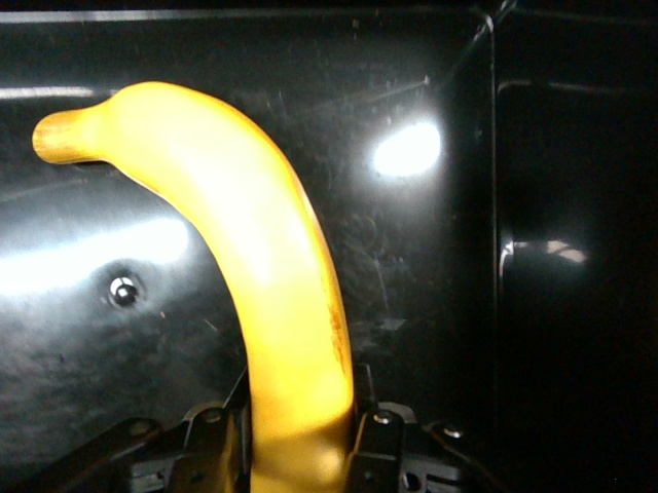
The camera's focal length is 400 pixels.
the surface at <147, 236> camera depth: 6 inches
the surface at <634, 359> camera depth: 4 inches
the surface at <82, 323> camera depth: 6 inches
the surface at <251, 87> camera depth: 6 inches
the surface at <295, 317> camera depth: 5 inches
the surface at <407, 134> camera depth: 6 inches
